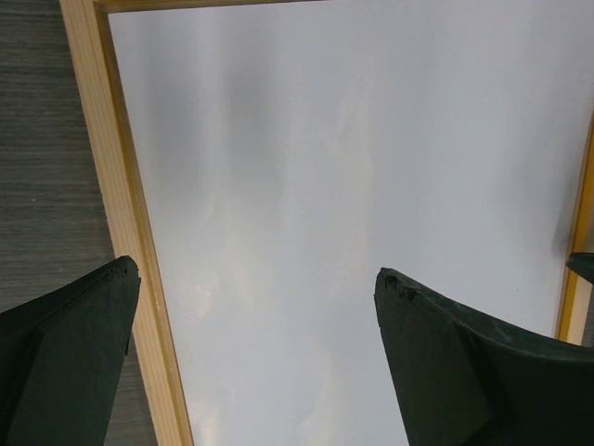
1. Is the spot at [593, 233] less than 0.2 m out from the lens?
Nope.
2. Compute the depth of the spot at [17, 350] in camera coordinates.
0.071 m.
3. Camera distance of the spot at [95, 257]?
0.230 m.
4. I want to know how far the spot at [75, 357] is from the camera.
0.095 m.
